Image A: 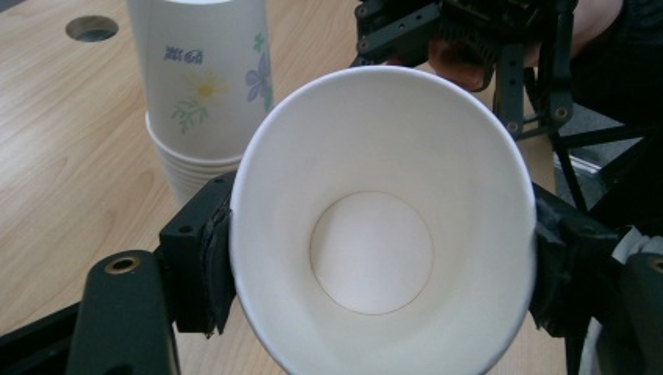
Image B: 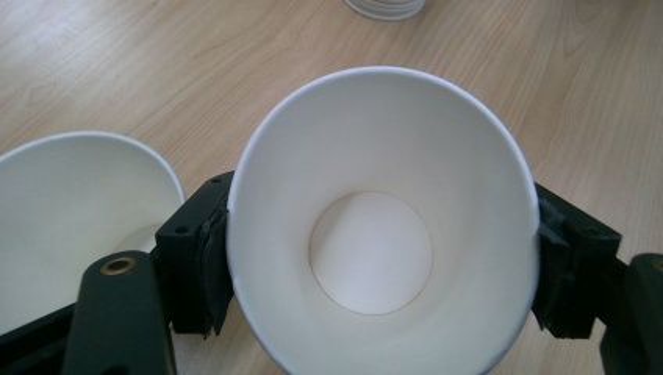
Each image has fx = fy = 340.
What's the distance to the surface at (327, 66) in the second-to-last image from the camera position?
about 39.3 cm
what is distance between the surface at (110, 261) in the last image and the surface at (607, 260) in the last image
about 9.9 cm
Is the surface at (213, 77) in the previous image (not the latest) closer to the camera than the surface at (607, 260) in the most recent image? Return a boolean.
false
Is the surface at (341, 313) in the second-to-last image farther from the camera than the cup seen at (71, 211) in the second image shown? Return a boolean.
false
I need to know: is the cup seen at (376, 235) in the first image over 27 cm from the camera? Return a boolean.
false
